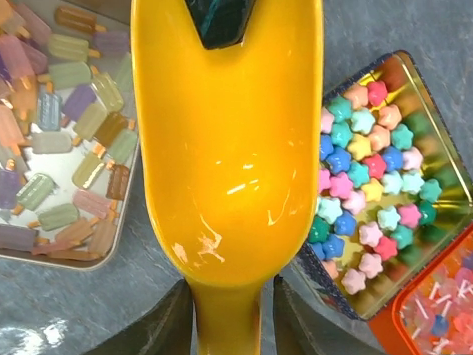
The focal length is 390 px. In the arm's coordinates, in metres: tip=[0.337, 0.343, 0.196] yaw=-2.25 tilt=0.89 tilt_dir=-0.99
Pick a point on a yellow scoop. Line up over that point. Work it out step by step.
Yellow scoop: at (228, 116)
Where the gripper would land: (234, 289)
Error right in the picture: about -0.005 m
Error up in the picture: about 0.062 m
Picture right, in the arm's axes = (cos(yaw), sin(yaw)) = (cos(-2.25), sin(-2.25)) = (-0.628, -0.778)
Picture up, in the arm's axes = (-sin(yaw), cos(yaw)) = (0.778, -0.628)
Move = error right * picture right + error up * picture up = -0.005 * (-0.628, -0.778) + 0.062 * (0.778, -0.628) = (0.051, -0.035) m
Goal = tip + move = (0.337, 0.343) + (0.051, -0.035) = (0.388, 0.308) m
Distance to move = sqrt(0.051^2 + (-0.035)^2) = 0.062 m
Lined up before the move (within 0.02 m)? 0.062 >= 0.02, so no
